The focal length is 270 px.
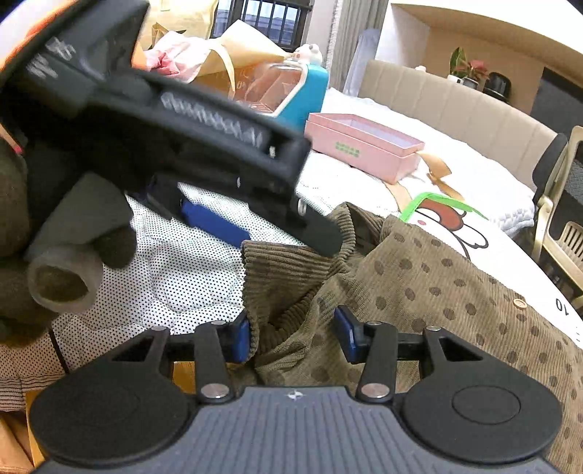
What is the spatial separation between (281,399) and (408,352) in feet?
0.182

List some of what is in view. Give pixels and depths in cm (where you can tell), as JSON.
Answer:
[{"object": "white dotted cloth", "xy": [175, 276], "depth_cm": 20.5}, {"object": "pale pink rectangular cardboard box", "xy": [360, 145], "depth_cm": 44.5}, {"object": "dark glove", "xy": [65, 255]}]

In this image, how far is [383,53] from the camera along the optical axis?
62.57 inches

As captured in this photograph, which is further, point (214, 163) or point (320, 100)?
point (320, 100)

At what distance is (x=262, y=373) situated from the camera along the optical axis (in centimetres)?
13.1

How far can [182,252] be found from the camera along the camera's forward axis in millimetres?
227

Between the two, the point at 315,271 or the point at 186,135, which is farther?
the point at 315,271

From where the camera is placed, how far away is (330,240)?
141 millimetres

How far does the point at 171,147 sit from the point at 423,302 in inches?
6.87

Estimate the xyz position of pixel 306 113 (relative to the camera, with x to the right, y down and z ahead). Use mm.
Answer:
(24, -267, 496)

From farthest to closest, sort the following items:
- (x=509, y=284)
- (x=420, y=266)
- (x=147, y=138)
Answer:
(x=509, y=284)
(x=420, y=266)
(x=147, y=138)

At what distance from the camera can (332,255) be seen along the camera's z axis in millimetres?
144

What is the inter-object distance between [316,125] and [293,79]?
0.111 metres

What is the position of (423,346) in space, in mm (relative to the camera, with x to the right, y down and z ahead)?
(45, 35, 83)

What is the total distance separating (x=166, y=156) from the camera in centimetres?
9.3

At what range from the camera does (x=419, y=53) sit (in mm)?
1634

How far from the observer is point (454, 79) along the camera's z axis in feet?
4.336

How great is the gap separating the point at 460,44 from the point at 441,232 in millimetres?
2121
